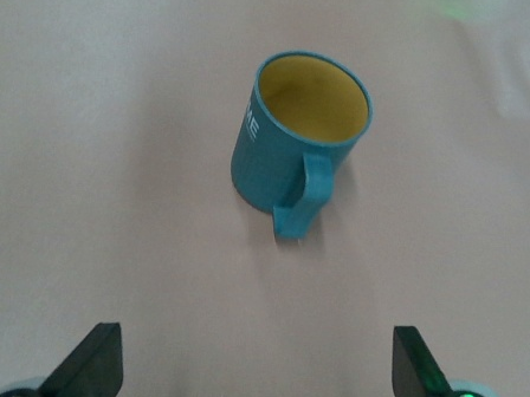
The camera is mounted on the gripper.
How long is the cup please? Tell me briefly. Probably 11.3 centimeters.
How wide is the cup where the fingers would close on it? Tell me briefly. Around 6.7 centimeters, I'd say.
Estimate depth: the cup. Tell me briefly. Depth: 26.8 centimeters.
